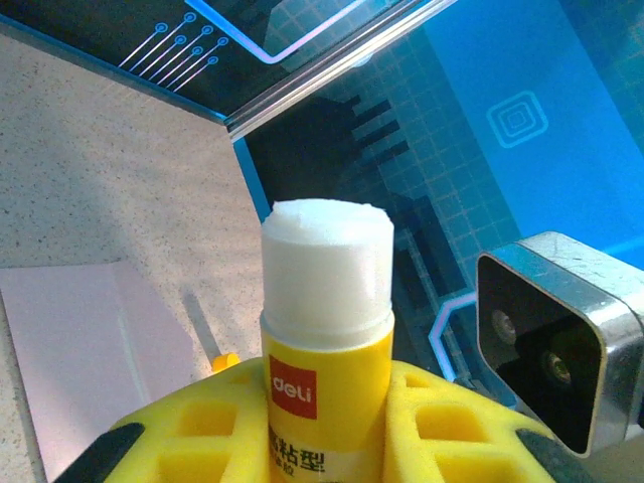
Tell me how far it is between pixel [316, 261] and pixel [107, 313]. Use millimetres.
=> 411 millimetres
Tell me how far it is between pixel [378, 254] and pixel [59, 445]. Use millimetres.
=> 376 millimetres
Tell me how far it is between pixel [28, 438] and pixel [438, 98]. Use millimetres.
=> 707 millimetres
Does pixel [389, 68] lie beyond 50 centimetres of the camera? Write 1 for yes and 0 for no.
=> 1
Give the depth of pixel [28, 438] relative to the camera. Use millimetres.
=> 303 millimetres
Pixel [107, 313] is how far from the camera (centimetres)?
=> 40.1 centimetres
